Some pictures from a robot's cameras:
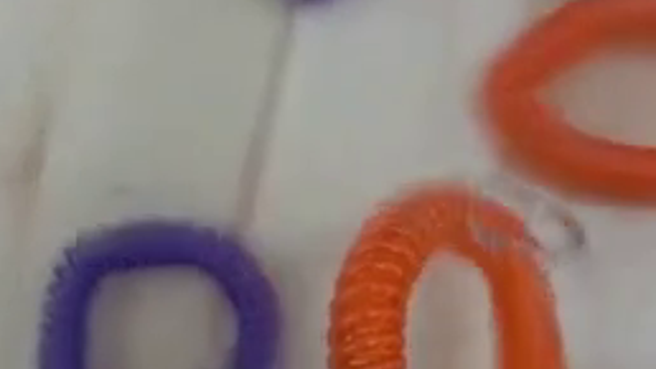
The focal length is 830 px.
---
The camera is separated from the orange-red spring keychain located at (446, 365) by 16.0 cm.
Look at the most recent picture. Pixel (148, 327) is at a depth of 15.9 cm.
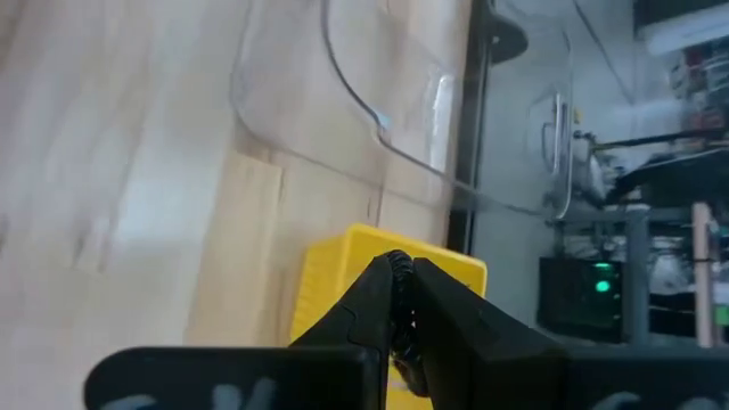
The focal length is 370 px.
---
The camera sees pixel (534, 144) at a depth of 39.9 cm.
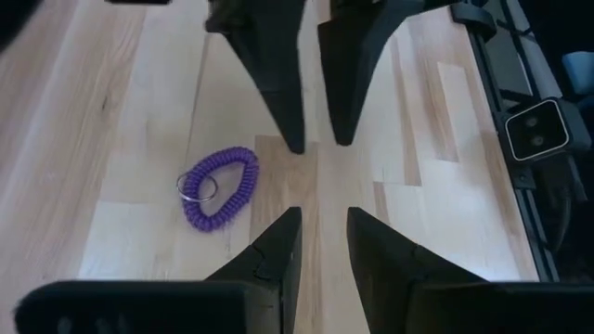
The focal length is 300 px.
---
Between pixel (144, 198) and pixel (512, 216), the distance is 28.6 cm.
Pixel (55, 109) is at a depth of 18.0 cm.
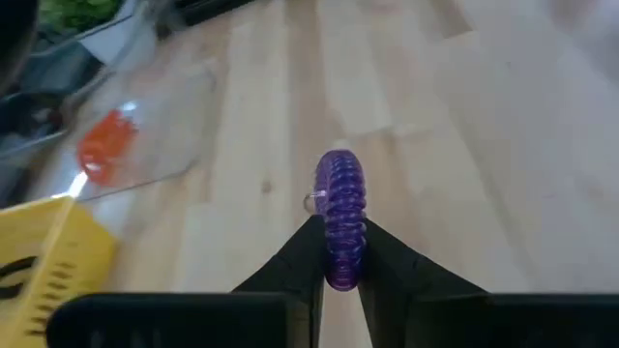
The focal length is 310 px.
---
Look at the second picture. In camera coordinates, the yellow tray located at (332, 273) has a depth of 20.5 cm.
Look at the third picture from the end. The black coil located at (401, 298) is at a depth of 9.4 cm.
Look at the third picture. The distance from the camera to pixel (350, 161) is 22.7 cm.
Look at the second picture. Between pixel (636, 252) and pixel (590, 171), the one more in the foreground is pixel (636, 252).
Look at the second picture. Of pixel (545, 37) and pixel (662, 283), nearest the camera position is pixel (545, 37).
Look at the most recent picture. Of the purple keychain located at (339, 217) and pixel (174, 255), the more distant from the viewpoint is pixel (174, 255).
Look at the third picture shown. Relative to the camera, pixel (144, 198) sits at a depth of 17.7 cm.
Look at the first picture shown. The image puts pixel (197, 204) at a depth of 16.4 cm.
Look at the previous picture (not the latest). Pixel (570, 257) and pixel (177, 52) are 35.1 cm apart.
